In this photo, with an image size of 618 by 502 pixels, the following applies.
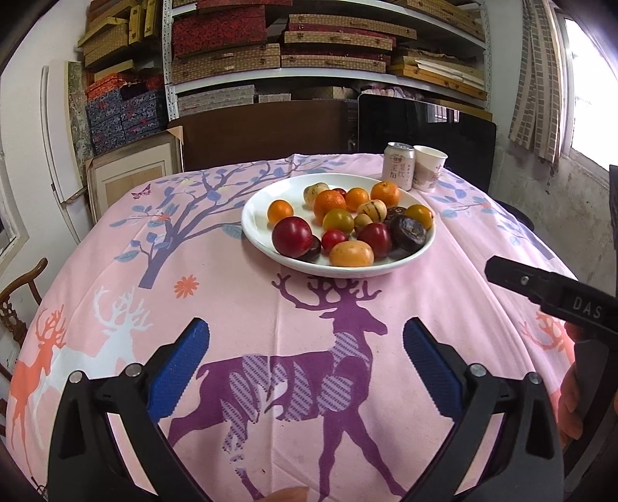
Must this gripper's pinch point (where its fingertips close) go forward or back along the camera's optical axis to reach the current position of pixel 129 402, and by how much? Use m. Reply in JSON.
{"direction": "back", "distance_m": 0.084}

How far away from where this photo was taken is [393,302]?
0.22 metres

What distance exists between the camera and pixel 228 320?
0.681 ft

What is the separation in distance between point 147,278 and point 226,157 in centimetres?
95.9

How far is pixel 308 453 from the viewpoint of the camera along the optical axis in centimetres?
11.7

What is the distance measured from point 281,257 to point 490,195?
165.6 cm

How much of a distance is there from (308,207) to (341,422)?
29.7 cm

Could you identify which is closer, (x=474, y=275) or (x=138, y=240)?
(x=474, y=275)

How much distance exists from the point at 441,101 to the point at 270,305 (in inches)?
55.24

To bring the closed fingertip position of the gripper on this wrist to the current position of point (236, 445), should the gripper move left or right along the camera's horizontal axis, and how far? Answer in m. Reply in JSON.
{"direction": "left", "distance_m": 0.047}

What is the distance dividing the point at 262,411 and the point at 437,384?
12.5 cm

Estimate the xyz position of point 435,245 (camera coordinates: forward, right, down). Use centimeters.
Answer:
(29.4, 18.1, -1.3)

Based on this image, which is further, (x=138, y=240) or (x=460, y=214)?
(x=460, y=214)

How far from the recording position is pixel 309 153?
3.627 feet

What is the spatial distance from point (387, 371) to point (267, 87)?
4.353 ft

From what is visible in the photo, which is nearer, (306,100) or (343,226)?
(343,226)

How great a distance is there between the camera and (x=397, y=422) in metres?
0.13

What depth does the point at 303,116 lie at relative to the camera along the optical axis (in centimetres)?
100.8

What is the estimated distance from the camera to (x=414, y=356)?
0.10 meters

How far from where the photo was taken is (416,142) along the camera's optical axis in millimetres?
1038

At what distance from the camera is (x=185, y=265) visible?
0.27 m

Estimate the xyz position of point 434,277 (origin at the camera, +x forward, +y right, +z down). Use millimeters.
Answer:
(246, 150, 27)

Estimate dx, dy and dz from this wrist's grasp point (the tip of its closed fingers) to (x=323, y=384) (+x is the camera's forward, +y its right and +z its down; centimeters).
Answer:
(3.0, 1.4, 6.4)

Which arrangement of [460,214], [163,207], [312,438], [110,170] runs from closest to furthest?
[312,438], [460,214], [163,207], [110,170]

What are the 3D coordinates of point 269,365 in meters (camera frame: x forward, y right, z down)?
(0.174, -0.029, 0.089)

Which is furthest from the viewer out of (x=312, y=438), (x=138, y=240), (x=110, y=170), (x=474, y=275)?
(x=110, y=170)

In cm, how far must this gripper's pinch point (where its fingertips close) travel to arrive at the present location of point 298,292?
10.6
